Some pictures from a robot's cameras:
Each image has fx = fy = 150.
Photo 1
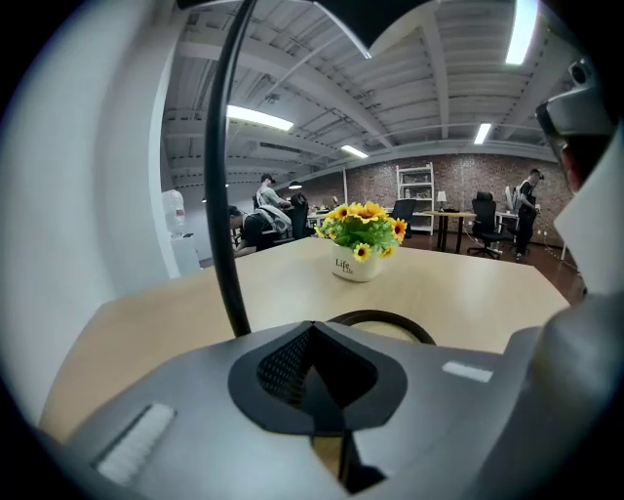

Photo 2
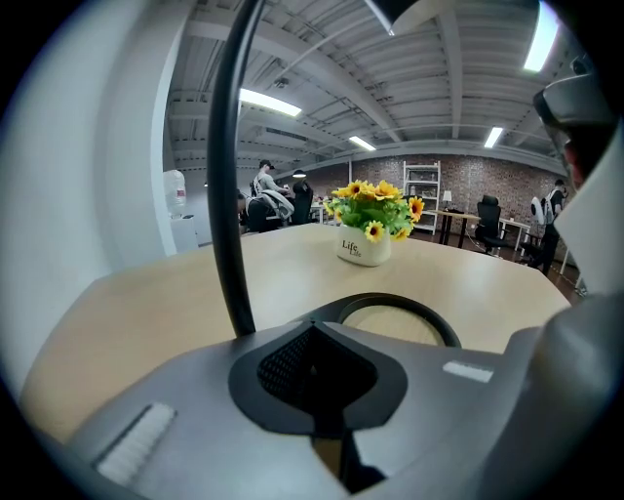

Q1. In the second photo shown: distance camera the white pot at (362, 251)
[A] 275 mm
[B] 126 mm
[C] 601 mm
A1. [A] 275 mm

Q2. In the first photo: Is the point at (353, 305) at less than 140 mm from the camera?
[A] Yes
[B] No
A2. [B] No

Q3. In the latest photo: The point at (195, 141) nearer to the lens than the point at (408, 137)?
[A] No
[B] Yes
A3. [B] Yes

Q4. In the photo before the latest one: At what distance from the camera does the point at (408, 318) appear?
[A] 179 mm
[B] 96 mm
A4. [A] 179 mm

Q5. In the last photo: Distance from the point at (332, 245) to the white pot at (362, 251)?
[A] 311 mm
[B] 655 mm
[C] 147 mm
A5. [C] 147 mm

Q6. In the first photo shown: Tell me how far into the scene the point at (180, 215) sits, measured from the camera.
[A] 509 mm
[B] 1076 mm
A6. [B] 1076 mm

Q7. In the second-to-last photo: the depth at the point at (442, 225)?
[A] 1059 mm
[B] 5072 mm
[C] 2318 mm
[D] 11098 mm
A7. [C] 2318 mm

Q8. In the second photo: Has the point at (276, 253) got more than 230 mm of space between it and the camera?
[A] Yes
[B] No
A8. [A] Yes

